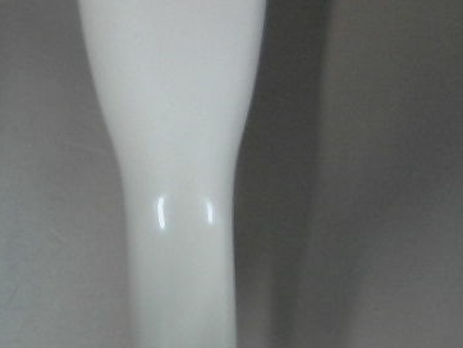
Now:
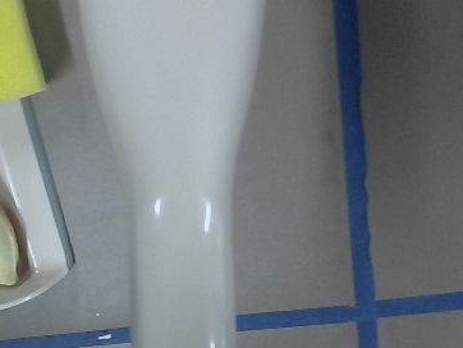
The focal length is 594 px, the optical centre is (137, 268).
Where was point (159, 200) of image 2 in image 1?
moved
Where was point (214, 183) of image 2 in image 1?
moved
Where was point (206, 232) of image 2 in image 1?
moved
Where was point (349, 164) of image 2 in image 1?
out of view
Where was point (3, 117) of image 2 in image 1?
out of view
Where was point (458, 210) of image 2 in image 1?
out of view
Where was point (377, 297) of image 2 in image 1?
out of view
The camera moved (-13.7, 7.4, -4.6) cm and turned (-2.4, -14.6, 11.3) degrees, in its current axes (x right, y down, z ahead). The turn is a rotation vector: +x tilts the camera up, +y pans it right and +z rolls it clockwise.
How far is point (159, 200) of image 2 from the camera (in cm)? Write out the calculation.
In image 1: it moved, so can't triangulate
Depth ≈ 12.0 cm
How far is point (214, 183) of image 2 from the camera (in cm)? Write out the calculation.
In image 1: it moved, so can't triangulate
Depth ≈ 11.9 cm
